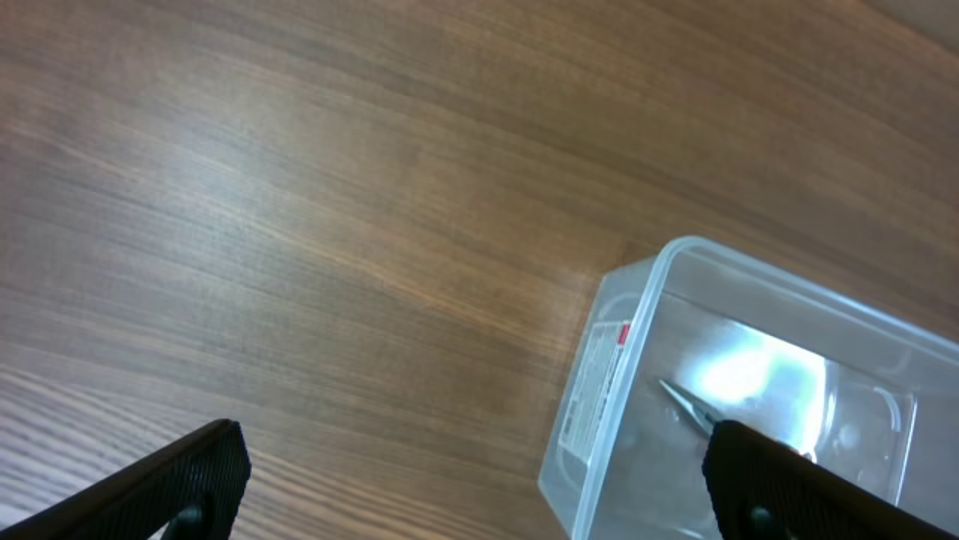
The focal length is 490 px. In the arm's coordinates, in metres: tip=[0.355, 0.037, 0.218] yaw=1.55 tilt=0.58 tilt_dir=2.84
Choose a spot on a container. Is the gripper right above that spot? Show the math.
Container: pixel (811, 366)
Where the gripper would land: (415, 357)
Error right in the image ≈ 0.308 m
Error up in the image ≈ -0.010 m
Image right, in the arm's axes = (cos(yaw), sin(yaw)) = (cos(1.55), sin(1.55)) = (0.021, 1.000)
Image up, in the arm's axes = (-sin(yaw), cos(yaw)) = (-1.000, 0.021)
Move = error right × image right + error up × image up = 0.308 × (0.021, 1.000) + (-0.010) × (-1.000, 0.021) = (0.016, 0.308) m
Goal = tip + move = (0.355, 0.037) + (0.016, 0.308) = (0.371, 0.345) m
Length of the move = √(0.016² + 0.308²) = 0.308 m
Lined up (within 0.02 m)? 0.308 ≥ 0.02, so no
